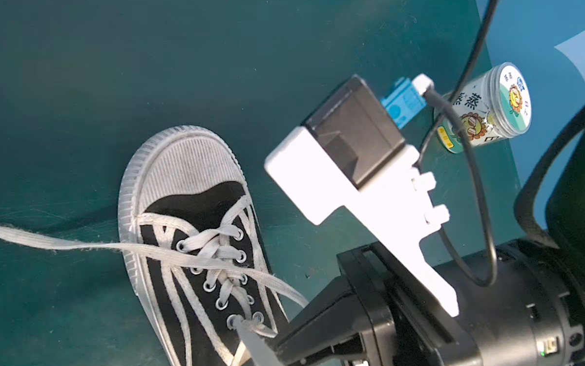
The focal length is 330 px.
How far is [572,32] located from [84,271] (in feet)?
2.226

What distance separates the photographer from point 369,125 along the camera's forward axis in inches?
4.41

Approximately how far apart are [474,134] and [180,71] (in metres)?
0.352

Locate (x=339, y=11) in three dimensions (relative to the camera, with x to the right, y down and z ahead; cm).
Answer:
(5.3, -17.7, 38.6)

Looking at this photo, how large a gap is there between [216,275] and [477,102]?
1.197ft

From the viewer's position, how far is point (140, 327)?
0.740 feet

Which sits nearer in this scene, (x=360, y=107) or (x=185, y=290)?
(x=360, y=107)

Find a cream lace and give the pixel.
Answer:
(265, 357)

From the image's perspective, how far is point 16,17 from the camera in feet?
0.732

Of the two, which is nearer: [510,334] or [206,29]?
[510,334]

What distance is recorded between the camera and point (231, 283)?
0.210 m

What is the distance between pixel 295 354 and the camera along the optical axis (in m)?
0.144

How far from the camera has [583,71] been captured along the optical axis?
1.650ft

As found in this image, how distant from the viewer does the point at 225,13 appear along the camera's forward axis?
0.306 m

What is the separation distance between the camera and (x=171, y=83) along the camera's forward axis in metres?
0.268

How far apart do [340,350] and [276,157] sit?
8.7cm

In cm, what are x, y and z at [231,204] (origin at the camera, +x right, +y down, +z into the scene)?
(-4.4, 1.6, 23.6)
